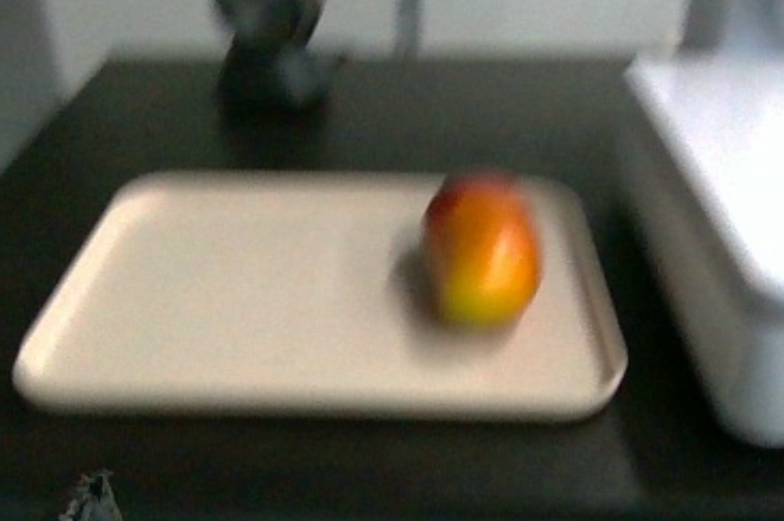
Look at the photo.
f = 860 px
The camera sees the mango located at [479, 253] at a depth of 17 inches.
